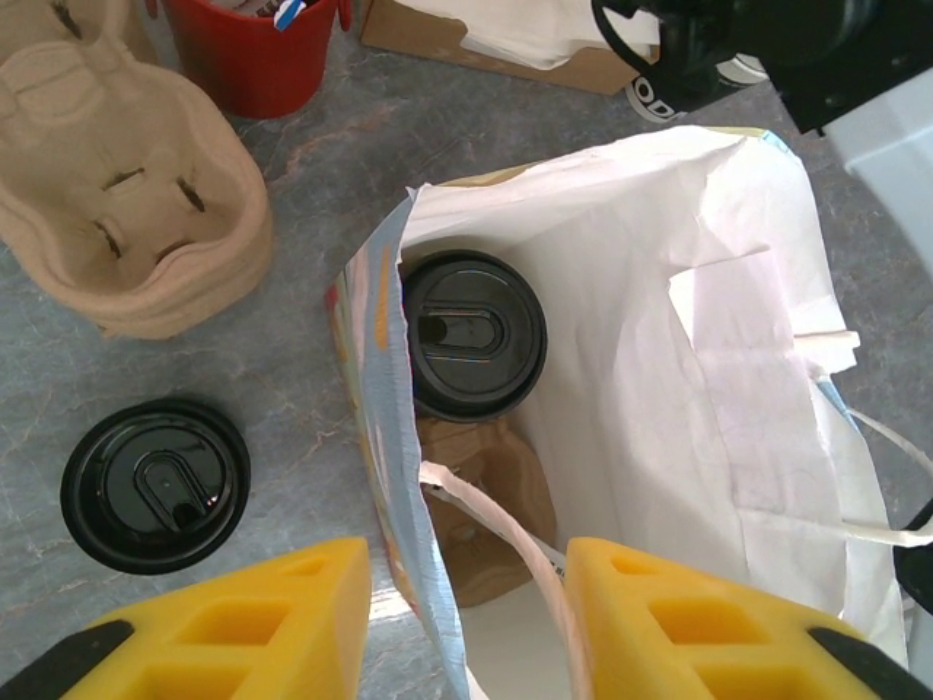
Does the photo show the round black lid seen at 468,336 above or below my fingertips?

The round black lid seen at 468,336 appears above the fingertips in the photo.

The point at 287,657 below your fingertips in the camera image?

Yes.

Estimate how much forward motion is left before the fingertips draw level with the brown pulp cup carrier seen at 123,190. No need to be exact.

About 0.22 m, forward only.

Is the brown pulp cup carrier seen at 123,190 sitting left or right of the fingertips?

Left.

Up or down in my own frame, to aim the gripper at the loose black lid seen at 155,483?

In the gripper's own frame, pointing straight at the loose black lid seen at 155,483 requires the gripper to move down.

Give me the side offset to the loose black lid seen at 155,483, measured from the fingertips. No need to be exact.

Roughly 0.17 m left.

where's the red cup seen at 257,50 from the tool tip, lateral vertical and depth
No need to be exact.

Looks like 0.11 m left, 0.08 m up and 0.26 m forward.

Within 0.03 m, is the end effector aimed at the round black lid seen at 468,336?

no

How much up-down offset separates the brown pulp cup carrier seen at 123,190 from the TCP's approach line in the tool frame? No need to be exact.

The brown pulp cup carrier seen at 123,190 is 0.02 m up.

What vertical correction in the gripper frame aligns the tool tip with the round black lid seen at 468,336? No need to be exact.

The gripper's vertical error to the round black lid seen at 468,336, expressed in its own frame, is 0.04 m down.

